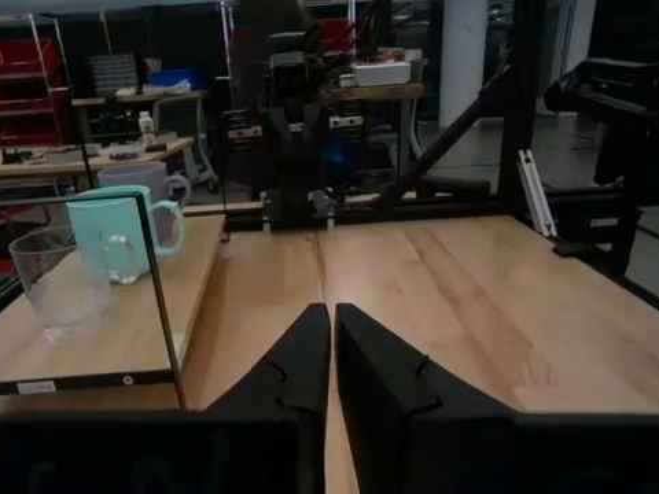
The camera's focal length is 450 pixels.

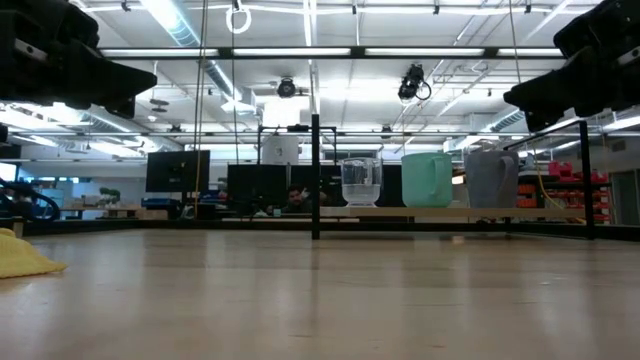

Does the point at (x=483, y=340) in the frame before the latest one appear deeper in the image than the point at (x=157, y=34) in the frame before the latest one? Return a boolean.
false

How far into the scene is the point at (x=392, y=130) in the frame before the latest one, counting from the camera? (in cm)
~269.6 cm

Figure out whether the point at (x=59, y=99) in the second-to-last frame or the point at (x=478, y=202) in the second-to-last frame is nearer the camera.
the point at (x=478, y=202) in the second-to-last frame

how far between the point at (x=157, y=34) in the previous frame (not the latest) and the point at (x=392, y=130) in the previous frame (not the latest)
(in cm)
~280.8 cm

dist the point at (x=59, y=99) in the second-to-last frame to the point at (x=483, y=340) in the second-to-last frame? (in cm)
~479.5 cm

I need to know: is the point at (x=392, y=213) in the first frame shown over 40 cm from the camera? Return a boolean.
true

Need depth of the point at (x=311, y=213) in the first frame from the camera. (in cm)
~73.9 cm

